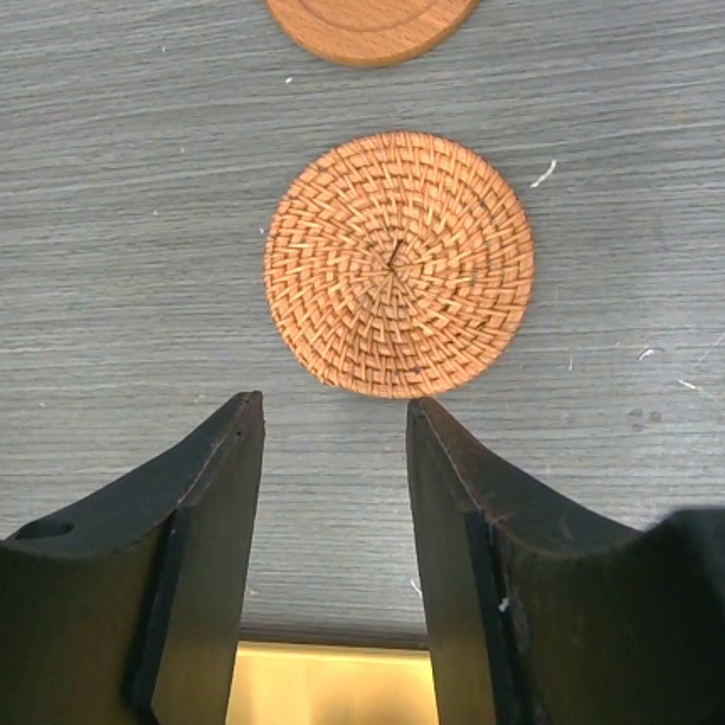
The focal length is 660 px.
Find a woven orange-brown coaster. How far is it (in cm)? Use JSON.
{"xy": [402, 249], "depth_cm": 24.1}
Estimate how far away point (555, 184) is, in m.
0.234
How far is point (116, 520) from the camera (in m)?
0.077
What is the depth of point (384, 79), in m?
0.244
